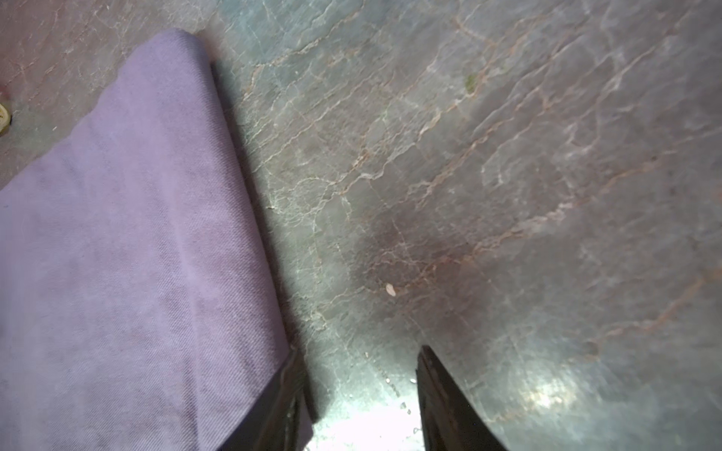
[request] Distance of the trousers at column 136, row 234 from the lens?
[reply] 6.8 in.
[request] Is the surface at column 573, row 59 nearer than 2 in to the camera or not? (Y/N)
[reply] N
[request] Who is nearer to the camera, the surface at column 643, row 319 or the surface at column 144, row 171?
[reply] The closer one is the surface at column 643, row 319.
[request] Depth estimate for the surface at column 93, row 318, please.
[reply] Close to 7.2 in.
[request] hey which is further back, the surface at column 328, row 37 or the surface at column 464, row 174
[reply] The surface at column 328, row 37, I'd say.
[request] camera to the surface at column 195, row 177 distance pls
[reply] Around 6.2 in.
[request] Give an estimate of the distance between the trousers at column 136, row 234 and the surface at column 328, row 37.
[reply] I get 6.8 in.
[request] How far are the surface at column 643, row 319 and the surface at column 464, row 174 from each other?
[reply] Best guess: 3.2 in.
